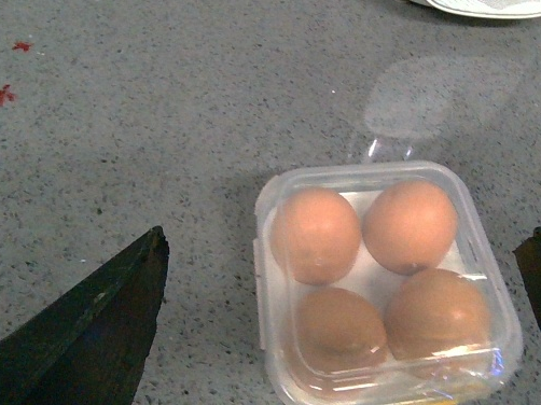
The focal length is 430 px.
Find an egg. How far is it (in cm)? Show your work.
Pixel: (411, 221)
Opposite edges: (383, 266), (437, 186)
Size in pixels = √((437 - 383)² + (266 - 186)²) = 97 px
Actual size ≈ 4.3 cm
Depth = focal length × actual size / size in pixels = 430 × 4.3 / 97 = 19.1 cm
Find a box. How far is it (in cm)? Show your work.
Pixel: (463, 373)
Opposite edges: (256, 293), (502, 277)
Size in pixels = √((502 - 256)² + (293 - 277)²) = 247 px
Actual size ≈ 10.2 cm
Depth = focal length × actual size / size in pixels = 430 × 10.2 / 247 = 17.8 cm
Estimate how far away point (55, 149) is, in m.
0.257
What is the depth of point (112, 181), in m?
0.248
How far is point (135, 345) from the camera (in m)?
0.084
